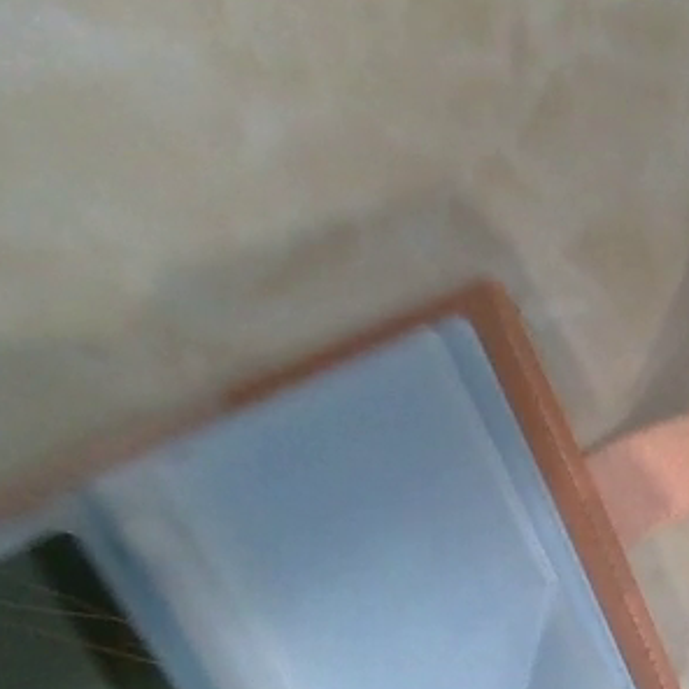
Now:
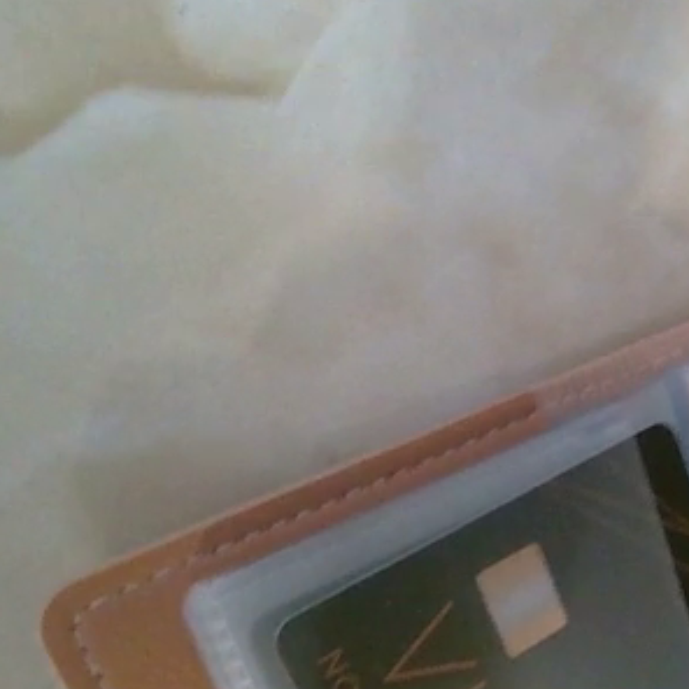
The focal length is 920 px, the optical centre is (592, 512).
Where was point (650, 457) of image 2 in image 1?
[48, 562]
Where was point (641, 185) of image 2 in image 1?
[39, 320]
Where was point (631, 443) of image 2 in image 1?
[28, 553]
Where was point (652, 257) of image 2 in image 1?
[65, 379]
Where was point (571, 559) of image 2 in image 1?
out of view
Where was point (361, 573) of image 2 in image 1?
out of view
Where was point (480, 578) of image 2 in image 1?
out of view
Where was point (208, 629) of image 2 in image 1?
out of view
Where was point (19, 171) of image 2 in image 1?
out of view
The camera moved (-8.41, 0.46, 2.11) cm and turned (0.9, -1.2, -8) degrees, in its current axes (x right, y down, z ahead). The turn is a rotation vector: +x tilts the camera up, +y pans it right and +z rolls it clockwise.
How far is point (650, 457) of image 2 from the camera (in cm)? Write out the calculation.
In image 1: (48, 562)
Lens distortion: small
Without the rotation = (48, 562) rotated by (-0.9, 1.2, 8) degrees = (71, 502)
Disparity in x = 71 - 650 = -579 px
Pixels from centre = 71 - 592 = -521 px
Depth = (focal length * move right - pixels from centre * move ahead) / disparity = (920 * (-8.41) - (-521) * 2.11) / (-579) = (-7737.2 - (-1099.31)) / (-579) = -6637.89 / (-579) = 11.5 cm
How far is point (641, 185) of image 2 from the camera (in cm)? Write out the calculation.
In image 1: (39, 320)
Lens distortion: small
Without the rotation = (39, 320) rotated by (-0.9, 1.2, 8) degrees = (97, 265)
Disparity in x = 97 - 641 = -544 px
Pixels from centre = 97 - 592 = -495 px
Depth = (focal length * move right - pixels from centre * move ahead) / disparity = (920 * (-8.41) - (-495) * 2.11) / (-544) = (-7737.2 - (-1044.45)) / (-544) = -6692.75 / (-544) = 12.3 cm
